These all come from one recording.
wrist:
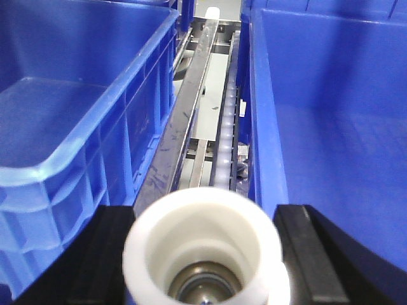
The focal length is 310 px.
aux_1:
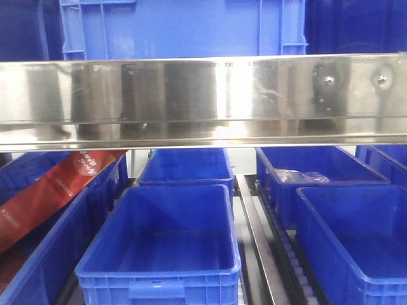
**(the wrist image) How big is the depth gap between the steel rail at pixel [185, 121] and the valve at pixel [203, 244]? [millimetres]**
404

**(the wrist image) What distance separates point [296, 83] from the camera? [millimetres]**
553

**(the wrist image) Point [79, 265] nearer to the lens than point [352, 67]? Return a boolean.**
true

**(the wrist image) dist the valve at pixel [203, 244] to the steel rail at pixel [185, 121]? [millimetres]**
411

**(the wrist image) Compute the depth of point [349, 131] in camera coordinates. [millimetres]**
530

